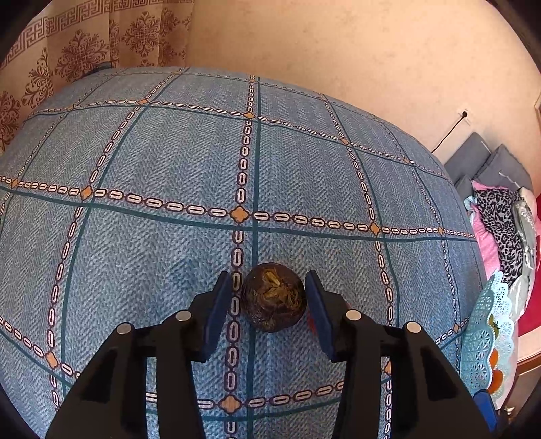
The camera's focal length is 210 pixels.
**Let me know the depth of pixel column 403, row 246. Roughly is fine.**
roughly 181 mm

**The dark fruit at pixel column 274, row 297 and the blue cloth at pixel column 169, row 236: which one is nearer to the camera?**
the dark fruit

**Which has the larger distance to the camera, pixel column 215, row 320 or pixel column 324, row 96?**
pixel column 324, row 96

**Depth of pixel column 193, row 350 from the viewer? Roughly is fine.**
roughly 61 mm

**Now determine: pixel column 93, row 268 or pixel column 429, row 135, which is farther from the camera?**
pixel column 429, row 135

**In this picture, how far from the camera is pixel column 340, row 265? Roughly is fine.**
roughly 153 mm

